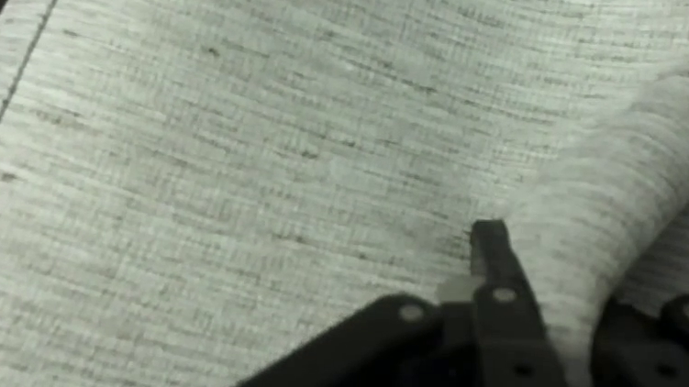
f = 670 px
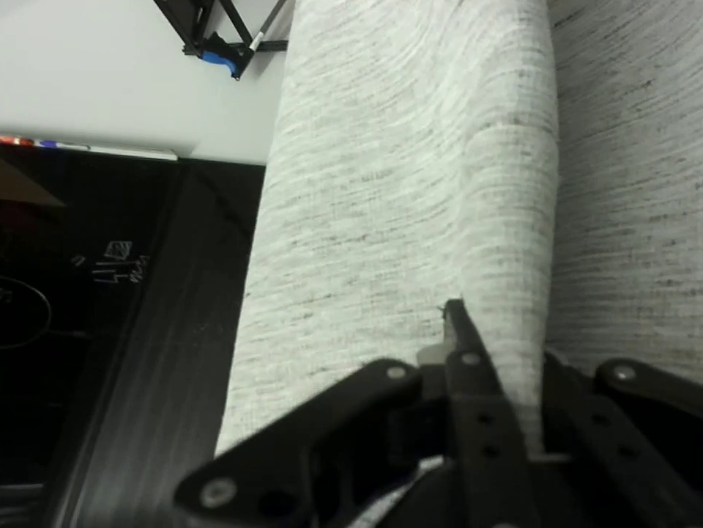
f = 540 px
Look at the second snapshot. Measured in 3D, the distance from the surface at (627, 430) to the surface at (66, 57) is 1.934 metres.
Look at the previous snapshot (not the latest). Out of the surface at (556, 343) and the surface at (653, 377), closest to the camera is the surface at (653, 377).
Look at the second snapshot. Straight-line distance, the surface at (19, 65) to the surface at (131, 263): 0.714 metres.
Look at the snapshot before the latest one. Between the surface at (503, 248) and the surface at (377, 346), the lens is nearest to the surface at (377, 346).
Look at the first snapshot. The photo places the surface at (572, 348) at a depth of 0.115 metres.
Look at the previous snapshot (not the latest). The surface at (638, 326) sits 0.118 metres from the camera.
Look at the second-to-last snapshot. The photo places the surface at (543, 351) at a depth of 0.102 metres.
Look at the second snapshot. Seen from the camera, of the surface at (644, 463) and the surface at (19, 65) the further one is the surface at (19, 65).
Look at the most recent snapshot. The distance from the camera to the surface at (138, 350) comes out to 1.486 metres.
